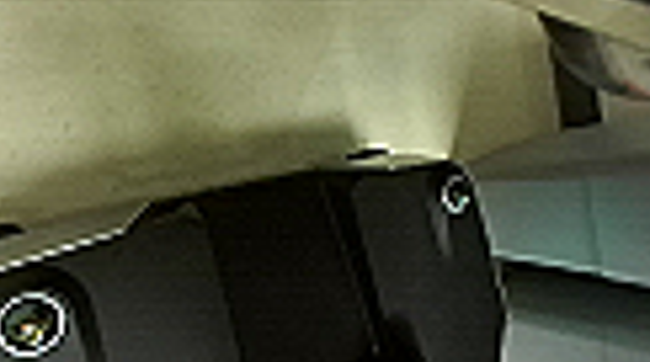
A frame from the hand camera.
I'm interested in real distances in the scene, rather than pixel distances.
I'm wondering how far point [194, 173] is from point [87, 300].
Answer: 366 mm
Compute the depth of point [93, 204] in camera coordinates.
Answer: 717 mm
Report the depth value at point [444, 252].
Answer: 687 mm
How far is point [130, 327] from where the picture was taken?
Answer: 474 mm
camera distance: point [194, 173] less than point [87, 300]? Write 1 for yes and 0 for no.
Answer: 0
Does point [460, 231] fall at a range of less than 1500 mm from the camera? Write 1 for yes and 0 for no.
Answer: 1
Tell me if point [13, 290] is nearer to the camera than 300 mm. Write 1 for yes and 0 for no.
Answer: 0
